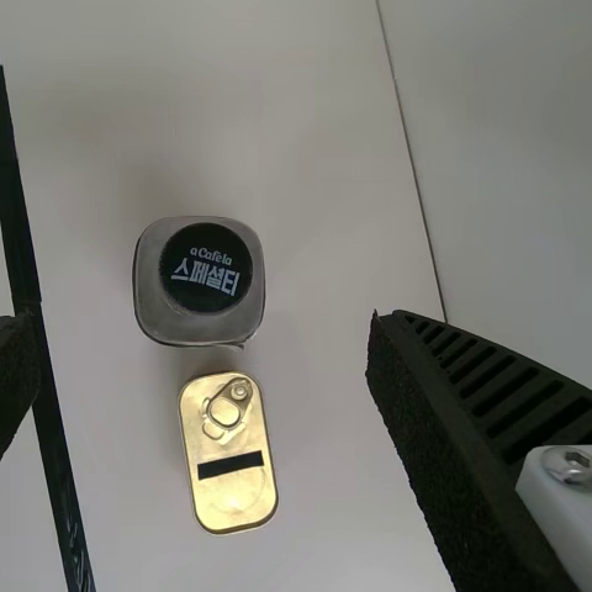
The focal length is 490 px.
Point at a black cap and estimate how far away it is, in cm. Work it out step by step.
Pixel: (205, 259)
Edge pixels: (160, 268), (252, 268)
Apparent span = 252 - 160 = 92 px
True span ~ 3.7 cm
Distance = focal length * true span / apparent span = 490 * 3.7 / 92 = 19.7 cm
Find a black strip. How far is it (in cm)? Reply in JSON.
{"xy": [16, 231], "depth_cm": 34.8}
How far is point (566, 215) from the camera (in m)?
0.268
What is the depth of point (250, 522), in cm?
30.9
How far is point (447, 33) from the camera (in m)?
0.329
